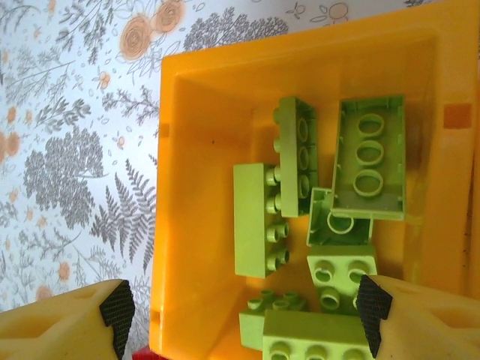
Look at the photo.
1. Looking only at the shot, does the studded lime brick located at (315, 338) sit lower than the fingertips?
yes
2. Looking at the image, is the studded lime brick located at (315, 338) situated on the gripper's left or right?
right
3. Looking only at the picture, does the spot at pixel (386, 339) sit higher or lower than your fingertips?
lower
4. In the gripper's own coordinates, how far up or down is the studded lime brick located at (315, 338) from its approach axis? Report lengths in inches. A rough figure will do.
down by 2 inches
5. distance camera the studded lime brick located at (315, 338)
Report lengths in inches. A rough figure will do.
about 5 inches
